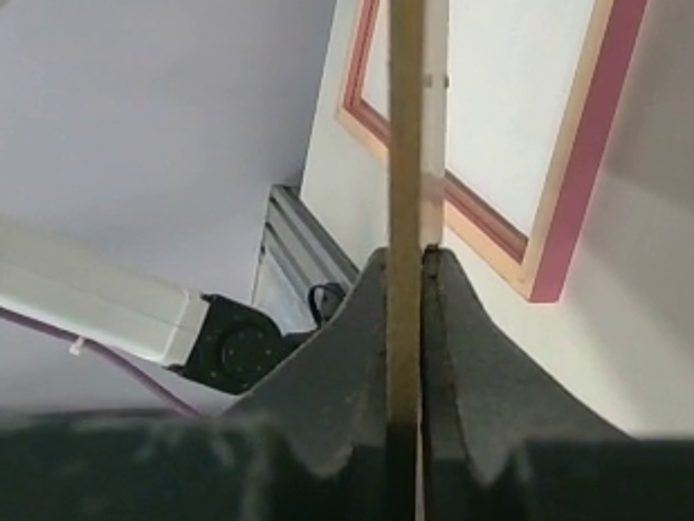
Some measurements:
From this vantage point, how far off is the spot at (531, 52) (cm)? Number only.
52
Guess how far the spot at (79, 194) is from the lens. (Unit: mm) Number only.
912
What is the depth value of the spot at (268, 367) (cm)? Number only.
64
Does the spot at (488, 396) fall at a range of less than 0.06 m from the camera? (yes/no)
no
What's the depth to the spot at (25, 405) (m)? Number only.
1.01
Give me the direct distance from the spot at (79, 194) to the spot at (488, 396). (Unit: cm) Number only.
88
